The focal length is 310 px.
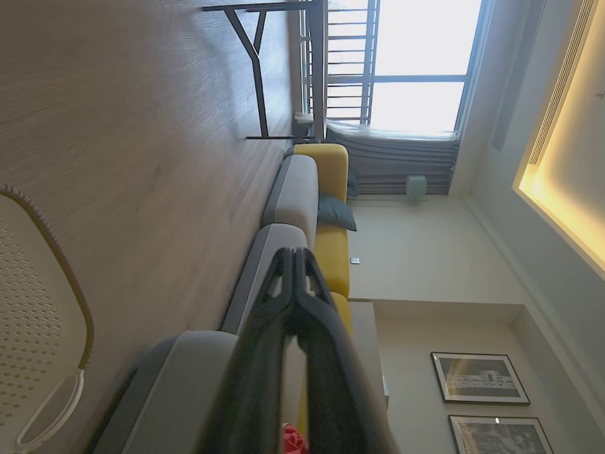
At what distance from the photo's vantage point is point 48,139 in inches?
21.40

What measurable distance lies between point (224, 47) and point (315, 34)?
0.488 meters

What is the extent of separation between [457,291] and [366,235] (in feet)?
3.605

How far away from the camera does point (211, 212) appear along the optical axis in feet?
4.313

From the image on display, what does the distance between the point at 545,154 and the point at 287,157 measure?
2350 mm

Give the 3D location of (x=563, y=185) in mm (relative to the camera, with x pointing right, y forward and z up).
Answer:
(2149, 2469, 345)

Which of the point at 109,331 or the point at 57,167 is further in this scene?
the point at 109,331

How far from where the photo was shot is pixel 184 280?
1.085m

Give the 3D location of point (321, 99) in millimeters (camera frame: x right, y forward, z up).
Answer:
(77, 1289, 540)

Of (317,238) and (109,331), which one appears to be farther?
(317,238)

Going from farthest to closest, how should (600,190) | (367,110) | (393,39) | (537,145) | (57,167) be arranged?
(367,110) → (393,39) → (537,145) → (600,190) → (57,167)

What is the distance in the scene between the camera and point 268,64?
7.364 ft

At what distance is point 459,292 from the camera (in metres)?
2.807

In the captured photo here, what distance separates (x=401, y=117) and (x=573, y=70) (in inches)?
73.27

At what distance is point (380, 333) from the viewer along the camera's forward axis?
2.847 meters

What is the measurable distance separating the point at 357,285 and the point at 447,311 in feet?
2.732

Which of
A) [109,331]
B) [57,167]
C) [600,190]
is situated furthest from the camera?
[600,190]

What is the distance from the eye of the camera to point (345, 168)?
10.395 ft

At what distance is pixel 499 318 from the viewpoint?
278.1cm

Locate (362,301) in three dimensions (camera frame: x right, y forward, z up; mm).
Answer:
(521, 2745, -653)

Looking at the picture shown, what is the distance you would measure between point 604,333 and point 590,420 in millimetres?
571

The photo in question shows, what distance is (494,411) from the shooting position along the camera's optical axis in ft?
7.510

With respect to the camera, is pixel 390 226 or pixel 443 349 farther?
pixel 390 226
